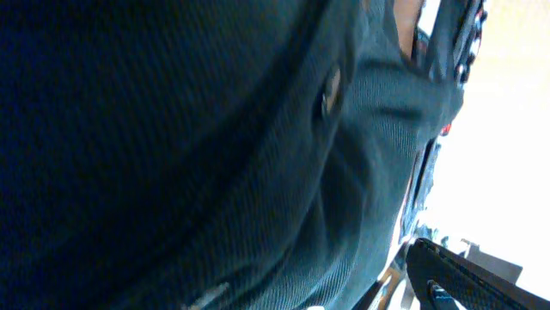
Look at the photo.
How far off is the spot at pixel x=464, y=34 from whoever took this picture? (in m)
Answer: about 0.327 m
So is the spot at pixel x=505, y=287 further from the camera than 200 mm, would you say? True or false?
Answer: false
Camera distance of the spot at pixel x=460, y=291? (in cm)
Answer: about 7.0 cm
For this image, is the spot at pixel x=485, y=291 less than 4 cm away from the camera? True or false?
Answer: false
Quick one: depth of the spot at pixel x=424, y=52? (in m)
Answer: about 0.271 m
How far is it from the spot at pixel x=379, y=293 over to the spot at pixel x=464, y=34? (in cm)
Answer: about 37.6 cm
